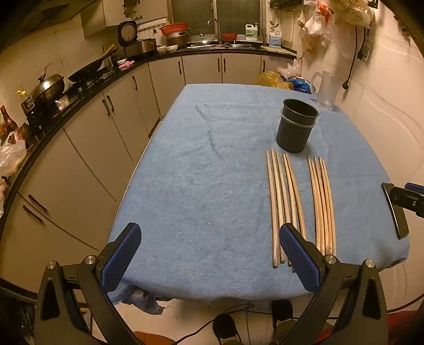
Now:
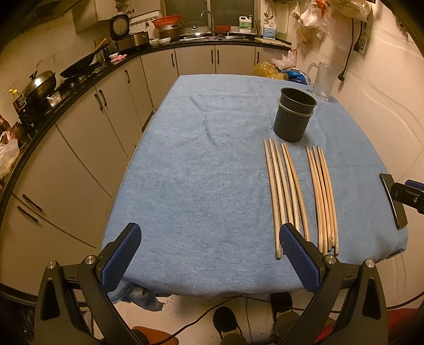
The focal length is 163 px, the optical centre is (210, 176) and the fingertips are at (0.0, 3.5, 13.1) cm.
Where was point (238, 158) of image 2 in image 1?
[240, 169]
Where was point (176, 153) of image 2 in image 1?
[180, 162]
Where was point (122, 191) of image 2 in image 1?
[127, 198]
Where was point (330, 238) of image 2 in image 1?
[327, 248]
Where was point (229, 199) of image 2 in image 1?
[230, 208]
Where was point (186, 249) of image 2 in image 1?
[186, 255]
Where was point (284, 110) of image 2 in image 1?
[286, 121]
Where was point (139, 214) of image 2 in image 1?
[142, 220]
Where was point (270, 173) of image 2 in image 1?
[271, 184]
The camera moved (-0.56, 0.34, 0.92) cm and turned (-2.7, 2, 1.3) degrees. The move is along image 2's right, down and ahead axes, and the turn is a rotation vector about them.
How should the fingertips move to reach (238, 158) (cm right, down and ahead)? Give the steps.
In image 1: (240, 169)
Lens distortion: small
Without the rotation = (240, 169) rotated by (2.7, -2, -1.3) degrees = (234, 161)
Parallax in x = 234 - 238 = -4 px, too small to triangulate
Depth by eye ≈ 29.2 cm
Right of the camera = (x - centre x) × depth / focal length = (238 - 210) × 29.2 / 163 = 5.0 cm
Down from the camera = (y - centre y) × depth / focal length = (158 - 176) × 29.2 / 163 = -3.2 cm
Offset = (right, down, depth) - fingertips = (5.0, -3.2, 29.2) - (0.0, 3.5, 13.1) = (5.0, -6.7, 16.1) cm
Between the fingers? no
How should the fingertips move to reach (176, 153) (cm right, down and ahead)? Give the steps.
In image 1: (180, 162)
Lens distortion: small
Without the rotation = (180, 162) rotated by (2.7, -2, -1.3) degrees = (174, 155)
Parallax in x = 174 - 176 = -2 px, too small to triangulate
Depth by eye ≈ 30.4 cm
Right of the camera ≈ -6.6 cm
Down from the camera ≈ -4.4 cm
Offset = (right, down, depth) - fingertips = (-6.6, -4.4, 30.4) - (0.0, 3.5, 13.1) = (-6.6, -7.9, 17.3) cm
Between the fingers? no
